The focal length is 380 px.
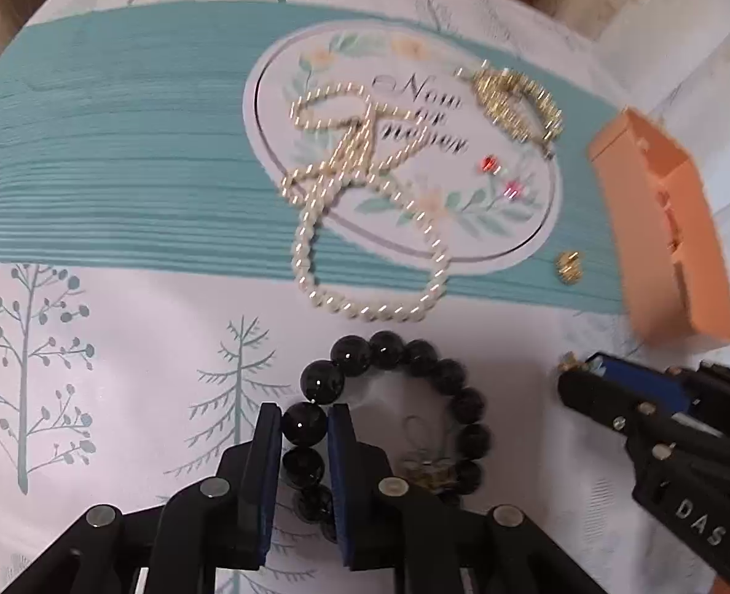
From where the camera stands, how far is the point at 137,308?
0.136 meters

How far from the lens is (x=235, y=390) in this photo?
0.450 ft

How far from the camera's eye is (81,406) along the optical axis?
11.7cm

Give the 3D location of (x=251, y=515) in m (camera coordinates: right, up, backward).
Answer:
(-0.022, -0.045, -0.066)

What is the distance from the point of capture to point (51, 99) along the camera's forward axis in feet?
0.499

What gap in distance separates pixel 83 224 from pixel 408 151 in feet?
0.555

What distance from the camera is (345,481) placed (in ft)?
0.261

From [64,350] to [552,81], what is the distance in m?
0.403

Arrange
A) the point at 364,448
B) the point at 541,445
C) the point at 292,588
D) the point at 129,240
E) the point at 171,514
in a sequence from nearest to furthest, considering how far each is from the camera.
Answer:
the point at 171,514 → the point at 364,448 → the point at 292,588 → the point at 129,240 → the point at 541,445

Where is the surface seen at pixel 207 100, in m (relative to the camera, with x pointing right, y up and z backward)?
(-0.083, 0.110, -0.175)

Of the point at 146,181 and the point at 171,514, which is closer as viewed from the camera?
the point at 171,514

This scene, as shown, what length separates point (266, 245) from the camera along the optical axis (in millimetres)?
158

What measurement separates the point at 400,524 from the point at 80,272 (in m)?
0.160

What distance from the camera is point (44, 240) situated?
131 mm

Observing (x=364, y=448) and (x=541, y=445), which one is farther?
(x=541, y=445)

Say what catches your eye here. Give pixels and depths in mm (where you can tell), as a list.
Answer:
- black bead bracelet [445,374]
- printed cloth [83,221]: 139 mm

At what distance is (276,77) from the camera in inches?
7.52

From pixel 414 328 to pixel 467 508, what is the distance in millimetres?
86
